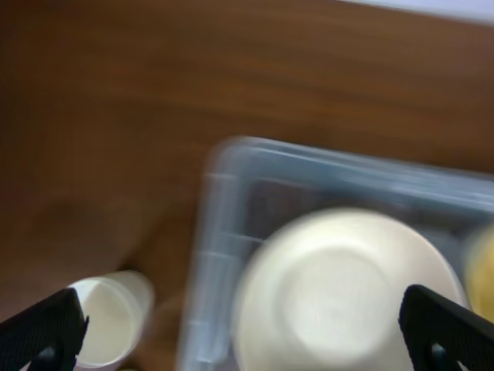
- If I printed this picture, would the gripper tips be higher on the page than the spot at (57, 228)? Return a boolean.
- False.
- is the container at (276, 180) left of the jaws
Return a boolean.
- False
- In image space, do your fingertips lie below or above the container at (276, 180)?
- Below.
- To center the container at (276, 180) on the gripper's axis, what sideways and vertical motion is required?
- 33 millimetres to the right and 87 millimetres down.
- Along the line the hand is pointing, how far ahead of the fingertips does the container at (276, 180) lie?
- Approximately 268 millimetres.
